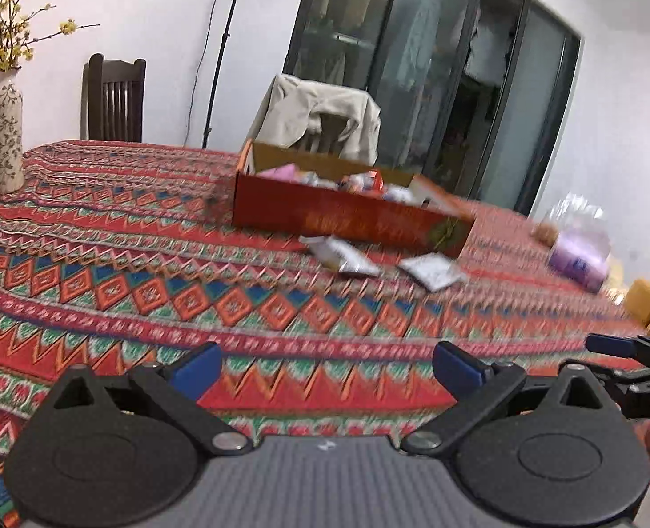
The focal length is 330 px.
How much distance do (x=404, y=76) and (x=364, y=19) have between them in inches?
19.95

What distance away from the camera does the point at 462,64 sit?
1.897 metres

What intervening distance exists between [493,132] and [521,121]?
0.315 meters

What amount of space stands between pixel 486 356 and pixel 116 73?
1.138m

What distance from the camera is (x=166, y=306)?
0.238m

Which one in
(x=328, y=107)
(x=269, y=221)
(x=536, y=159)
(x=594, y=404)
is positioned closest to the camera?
(x=594, y=404)

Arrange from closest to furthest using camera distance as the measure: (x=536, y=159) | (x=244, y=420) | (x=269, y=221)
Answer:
1. (x=244, y=420)
2. (x=269, y=221)
3. (x=536, y=159)

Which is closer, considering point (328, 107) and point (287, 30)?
point (328, 107)

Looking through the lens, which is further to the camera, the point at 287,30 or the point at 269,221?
the point at 287,30

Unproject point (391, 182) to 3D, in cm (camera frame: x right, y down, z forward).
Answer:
(12.8, -15.7, 62.1)

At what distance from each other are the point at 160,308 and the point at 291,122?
1.223 metres

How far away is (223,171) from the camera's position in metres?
0.576

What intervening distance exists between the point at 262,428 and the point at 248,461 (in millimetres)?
134

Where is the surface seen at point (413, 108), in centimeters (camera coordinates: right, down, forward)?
(64.3, -114.1, 217.6)

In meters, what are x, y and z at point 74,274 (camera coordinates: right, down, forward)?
(-0.225, 0.009, 0.234)

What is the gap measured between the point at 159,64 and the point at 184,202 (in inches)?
44.40

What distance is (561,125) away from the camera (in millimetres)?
2173

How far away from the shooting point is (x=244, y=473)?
1.93 inches

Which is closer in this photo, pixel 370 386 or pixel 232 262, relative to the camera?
pixel 370 386

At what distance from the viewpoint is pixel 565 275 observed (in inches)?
21.51

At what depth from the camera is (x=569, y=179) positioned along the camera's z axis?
222.3cm

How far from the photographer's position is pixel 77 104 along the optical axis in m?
0.620

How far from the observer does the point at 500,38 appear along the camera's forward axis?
7.431 ft
